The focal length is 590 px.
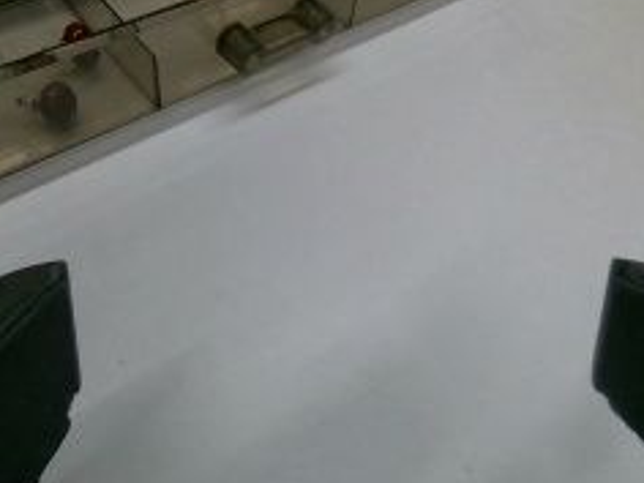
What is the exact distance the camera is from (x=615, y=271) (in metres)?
0.089

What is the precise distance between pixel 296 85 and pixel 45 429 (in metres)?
0.132

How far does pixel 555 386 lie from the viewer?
0.132 metres

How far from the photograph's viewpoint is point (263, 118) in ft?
0.556

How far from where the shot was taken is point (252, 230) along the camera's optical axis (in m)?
0.146

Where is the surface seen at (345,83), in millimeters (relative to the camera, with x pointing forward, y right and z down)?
(183, 7, -48)

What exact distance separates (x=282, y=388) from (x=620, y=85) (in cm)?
15.2

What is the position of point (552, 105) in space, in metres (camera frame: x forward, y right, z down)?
(0.189, 0.070, -0.042)

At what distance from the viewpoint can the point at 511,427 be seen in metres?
0.125

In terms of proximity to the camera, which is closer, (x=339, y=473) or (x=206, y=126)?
(x=339, y=473)

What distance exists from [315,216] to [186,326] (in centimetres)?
4.4

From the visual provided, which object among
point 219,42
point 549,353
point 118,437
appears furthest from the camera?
point 219,42

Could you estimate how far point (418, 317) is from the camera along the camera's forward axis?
0.138 metres

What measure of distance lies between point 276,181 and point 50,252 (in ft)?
0.194

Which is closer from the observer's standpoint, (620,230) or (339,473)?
(339,473)

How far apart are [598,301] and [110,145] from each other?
0.129m

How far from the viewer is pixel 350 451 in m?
0.117

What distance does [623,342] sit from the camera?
0.088 metres

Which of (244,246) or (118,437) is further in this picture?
(244,246)

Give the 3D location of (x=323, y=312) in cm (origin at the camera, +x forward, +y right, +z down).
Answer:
(13.5, 0.0, 1.6)

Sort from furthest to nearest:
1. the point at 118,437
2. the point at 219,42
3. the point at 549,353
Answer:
1. the point at 219,42
2. the point at 549,353
3. the point at 118,437

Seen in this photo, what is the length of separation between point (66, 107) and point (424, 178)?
94 millimetres

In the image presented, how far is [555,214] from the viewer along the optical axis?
0.533ft
